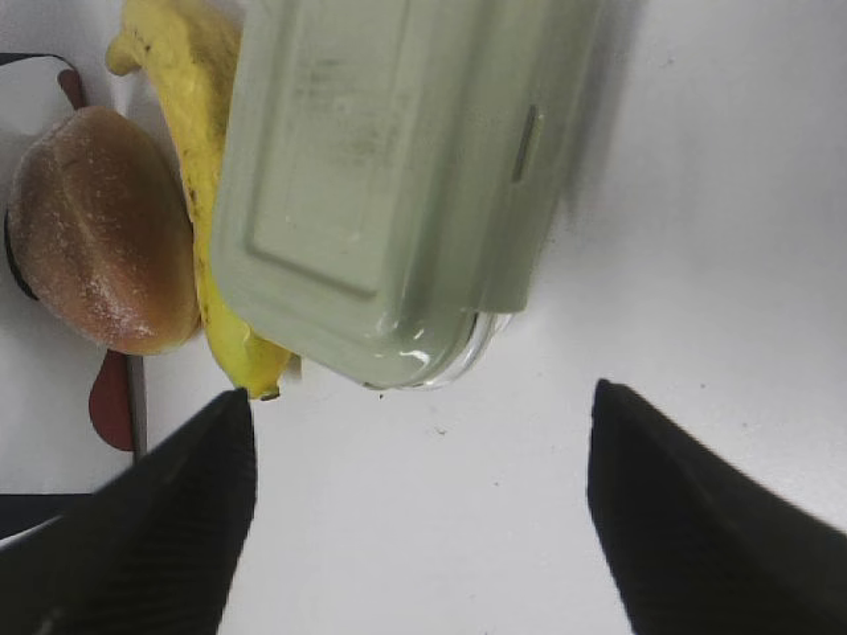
State the up/down offset of the banana from the gripper's pointing line in the tool frame. Report lengths in meters.

Up: 0.058 meters

Would the banana remain out ahead of the end effector after it moves 0.1 meters forward? (Y/N)

Y

Camera view: the banana left or right of the gripper?

Left

